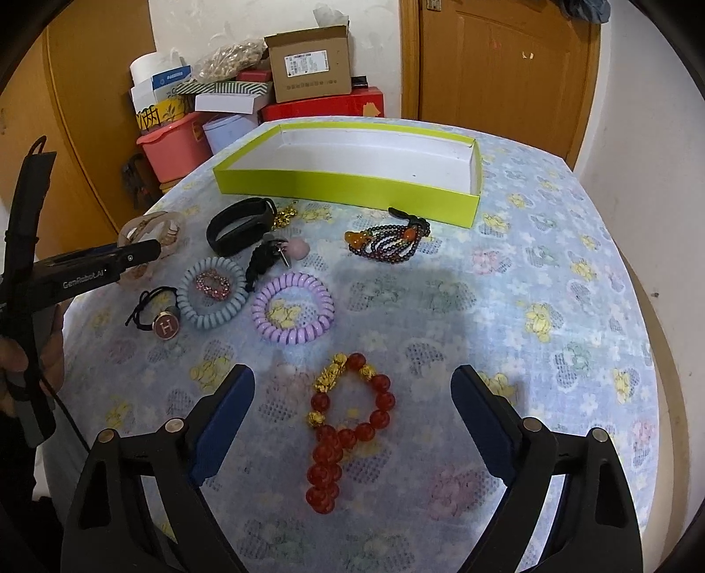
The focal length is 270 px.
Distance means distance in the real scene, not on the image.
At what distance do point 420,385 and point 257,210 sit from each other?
20.0 centimetres

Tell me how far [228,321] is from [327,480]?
0.122m

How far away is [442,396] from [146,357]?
198 mm

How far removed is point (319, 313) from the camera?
16.4 cm

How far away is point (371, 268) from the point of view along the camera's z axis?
18.8cm

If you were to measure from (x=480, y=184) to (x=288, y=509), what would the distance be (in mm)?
264

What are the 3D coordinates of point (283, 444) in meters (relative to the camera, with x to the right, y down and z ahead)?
(-0.035, 0.075, 0.119)

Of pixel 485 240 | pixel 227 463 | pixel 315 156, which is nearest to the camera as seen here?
pixel 227 463

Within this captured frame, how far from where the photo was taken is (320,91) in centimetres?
67.4

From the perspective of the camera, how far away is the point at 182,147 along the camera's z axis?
660mm

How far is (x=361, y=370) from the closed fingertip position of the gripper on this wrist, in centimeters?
0.9

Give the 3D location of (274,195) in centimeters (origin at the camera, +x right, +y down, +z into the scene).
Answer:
(-7.9, -10.3, 25.7)

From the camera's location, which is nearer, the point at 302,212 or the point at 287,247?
the point at 287,247

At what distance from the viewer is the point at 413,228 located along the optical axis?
0.632ft

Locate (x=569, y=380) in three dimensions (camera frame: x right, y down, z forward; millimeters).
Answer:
(137, 53, 122)

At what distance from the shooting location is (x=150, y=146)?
1.996 feet

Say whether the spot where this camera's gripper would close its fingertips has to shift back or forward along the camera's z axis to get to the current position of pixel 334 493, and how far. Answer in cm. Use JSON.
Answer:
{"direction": "back", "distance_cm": 3.5}

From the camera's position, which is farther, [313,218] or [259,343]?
[313,218]

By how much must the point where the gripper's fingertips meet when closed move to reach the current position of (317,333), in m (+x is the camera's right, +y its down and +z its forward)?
(-0.021, -0.015, 0.025)

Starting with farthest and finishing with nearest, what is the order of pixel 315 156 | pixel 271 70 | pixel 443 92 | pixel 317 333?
pixel 443 92
pixel 271 70
pixel 315 156
pixel 317 333

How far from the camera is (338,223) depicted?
0.222m

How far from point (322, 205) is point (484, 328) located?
0.175 meters

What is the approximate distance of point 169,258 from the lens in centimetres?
21.5

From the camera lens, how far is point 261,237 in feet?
0.704

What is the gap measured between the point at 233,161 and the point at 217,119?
60.1 centimetres

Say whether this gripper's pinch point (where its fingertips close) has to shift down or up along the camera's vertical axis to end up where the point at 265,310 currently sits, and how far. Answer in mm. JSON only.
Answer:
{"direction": "up", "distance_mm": 27}

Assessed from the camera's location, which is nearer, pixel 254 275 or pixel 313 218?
pixel 254 275
